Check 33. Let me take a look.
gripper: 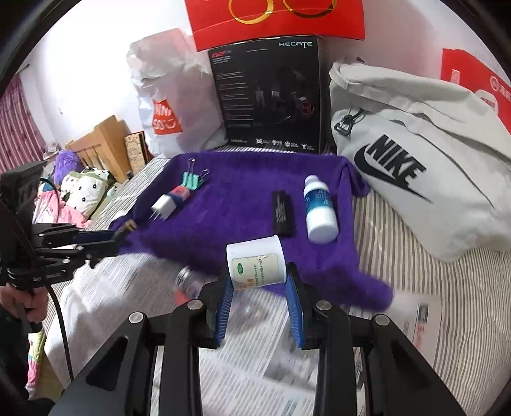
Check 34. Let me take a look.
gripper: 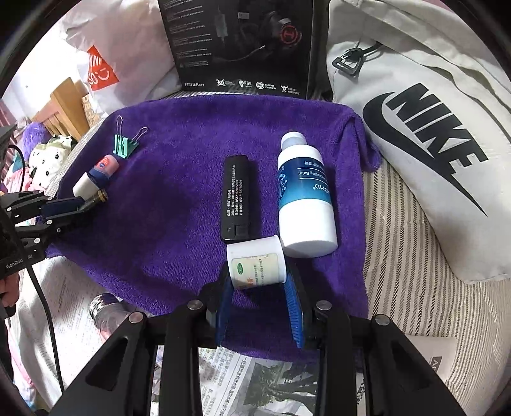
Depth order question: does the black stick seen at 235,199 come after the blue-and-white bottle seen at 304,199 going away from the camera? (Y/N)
Y
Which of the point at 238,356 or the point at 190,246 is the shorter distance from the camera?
point at 238,356
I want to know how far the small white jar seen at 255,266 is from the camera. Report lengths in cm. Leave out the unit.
10.3
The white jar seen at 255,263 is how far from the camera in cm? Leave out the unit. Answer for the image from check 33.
10.5
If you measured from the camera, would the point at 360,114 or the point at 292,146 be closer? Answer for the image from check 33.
point at 360,114
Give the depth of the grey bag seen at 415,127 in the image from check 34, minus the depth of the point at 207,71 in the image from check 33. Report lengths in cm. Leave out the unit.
-22.3
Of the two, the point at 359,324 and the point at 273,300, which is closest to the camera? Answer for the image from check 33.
point at 359,324
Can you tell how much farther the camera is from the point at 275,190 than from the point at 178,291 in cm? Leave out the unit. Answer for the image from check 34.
3.2
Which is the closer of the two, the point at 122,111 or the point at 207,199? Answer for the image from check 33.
point at 207,199
